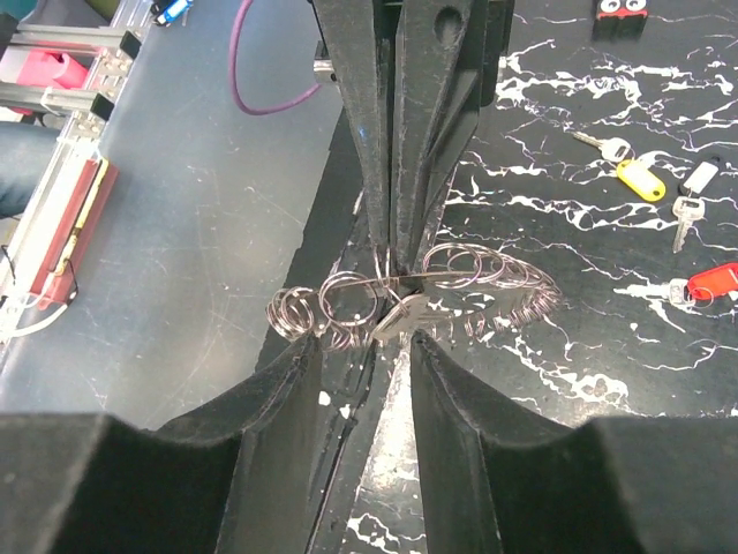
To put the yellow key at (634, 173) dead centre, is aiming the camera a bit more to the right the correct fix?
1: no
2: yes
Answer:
2
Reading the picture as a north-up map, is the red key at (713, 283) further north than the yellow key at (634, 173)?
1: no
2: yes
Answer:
1
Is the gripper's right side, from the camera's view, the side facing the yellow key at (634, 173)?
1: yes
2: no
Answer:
1
